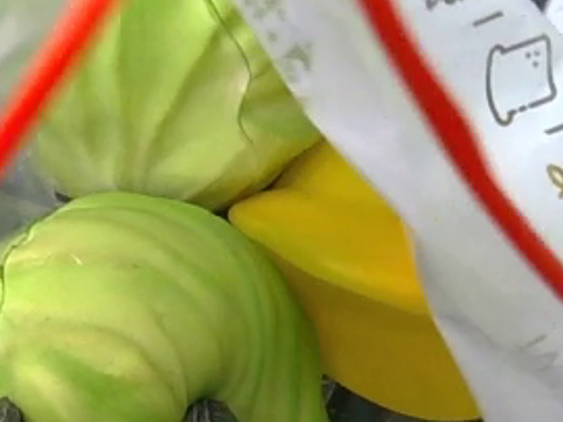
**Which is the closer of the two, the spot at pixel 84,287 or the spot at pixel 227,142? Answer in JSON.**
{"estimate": "spot at pixel 84,287"}

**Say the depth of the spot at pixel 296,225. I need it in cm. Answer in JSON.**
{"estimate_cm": 17.8}

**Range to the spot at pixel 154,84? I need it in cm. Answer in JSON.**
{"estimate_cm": 17.0}

